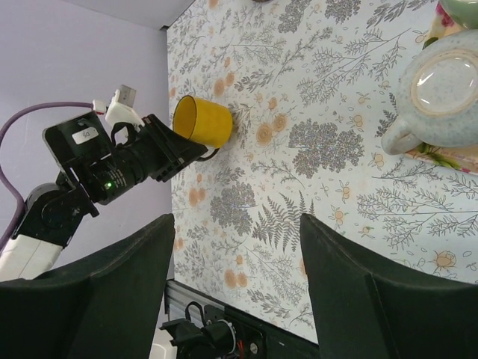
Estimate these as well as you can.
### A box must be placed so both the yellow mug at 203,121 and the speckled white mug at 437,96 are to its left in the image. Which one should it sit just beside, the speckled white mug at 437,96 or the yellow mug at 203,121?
the speckled white mug

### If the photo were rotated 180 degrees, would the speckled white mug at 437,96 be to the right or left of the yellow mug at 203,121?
left

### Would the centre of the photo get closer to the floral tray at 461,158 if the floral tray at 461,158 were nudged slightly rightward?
no

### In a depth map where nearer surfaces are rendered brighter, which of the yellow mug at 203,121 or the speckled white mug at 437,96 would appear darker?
the yellow mug

